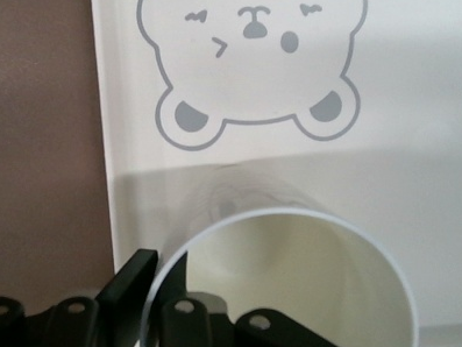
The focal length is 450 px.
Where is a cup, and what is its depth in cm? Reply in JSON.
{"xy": [261, 245], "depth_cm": 20.9}
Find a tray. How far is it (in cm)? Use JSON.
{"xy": [350, 49], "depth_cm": 20.5}
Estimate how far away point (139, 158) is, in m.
0.21
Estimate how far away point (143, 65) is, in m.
0.20
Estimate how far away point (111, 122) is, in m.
0.20
